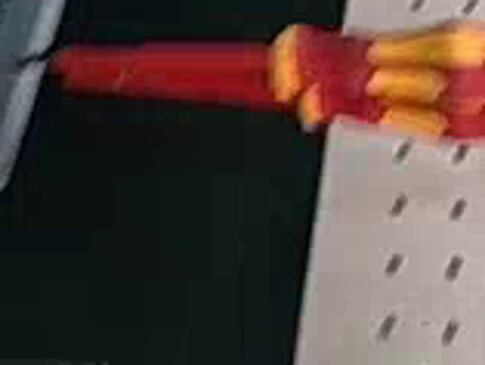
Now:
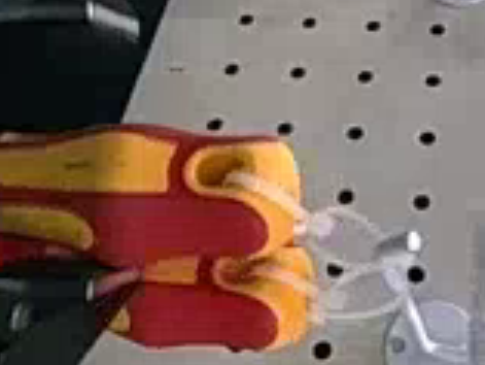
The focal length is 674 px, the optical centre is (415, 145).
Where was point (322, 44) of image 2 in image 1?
out of view
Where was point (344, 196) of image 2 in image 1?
out of view
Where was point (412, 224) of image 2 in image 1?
out of view
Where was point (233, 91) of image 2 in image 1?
out of view
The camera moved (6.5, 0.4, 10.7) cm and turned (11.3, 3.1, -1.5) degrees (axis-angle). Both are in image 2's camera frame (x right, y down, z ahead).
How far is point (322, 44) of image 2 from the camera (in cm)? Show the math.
Same point in image 1: out of view, so can't triangulate
Depth ≈ 29.7 cm
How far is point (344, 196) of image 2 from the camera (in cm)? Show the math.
Same point in image 1: out of view, so can't triangulate
Depth ≈ 25.7 cm
